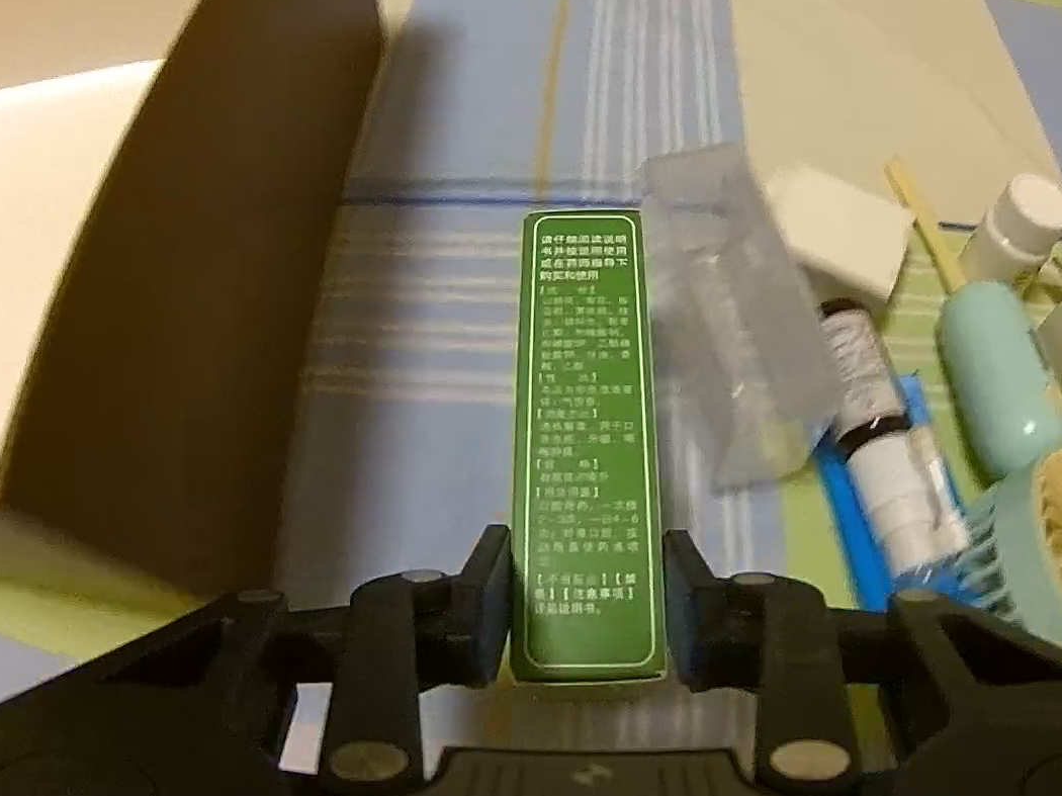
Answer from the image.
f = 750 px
Tell me the distance from the viewpoint to the green carton at 589,620.
133 mm
Tell me the distance from the viewpoint to the brown cardboard box at 78,137.
275 mm
How wide does the hand have to open to take the green carton at 589,620?
28 mm
Please determine how far apart the brown cardboard box at 78,137 and the green carton at 589,620 are.
311 mm
